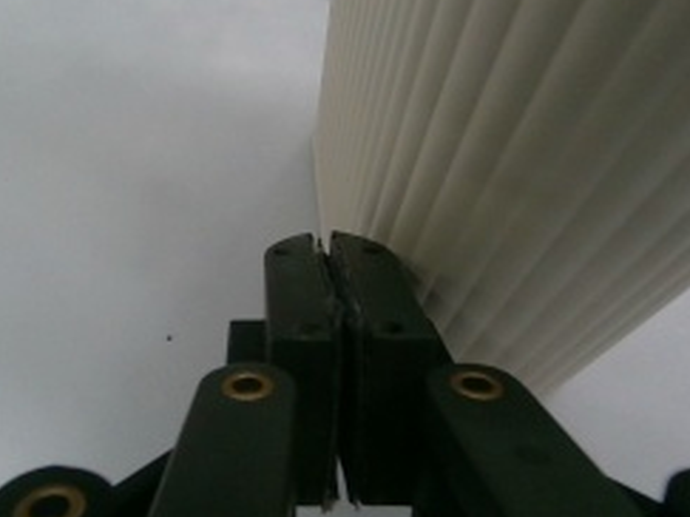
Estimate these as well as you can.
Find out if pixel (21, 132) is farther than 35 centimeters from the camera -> No.
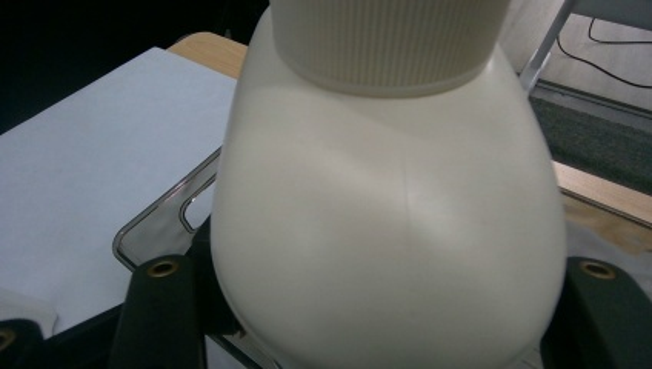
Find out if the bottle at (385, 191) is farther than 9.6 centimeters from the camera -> No.
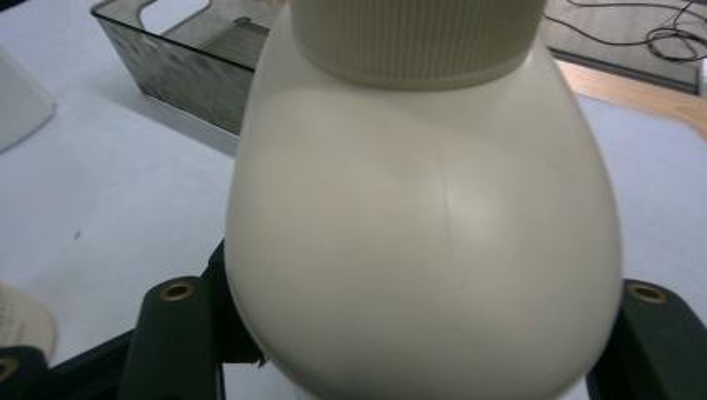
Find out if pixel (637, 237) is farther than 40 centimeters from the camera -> No.
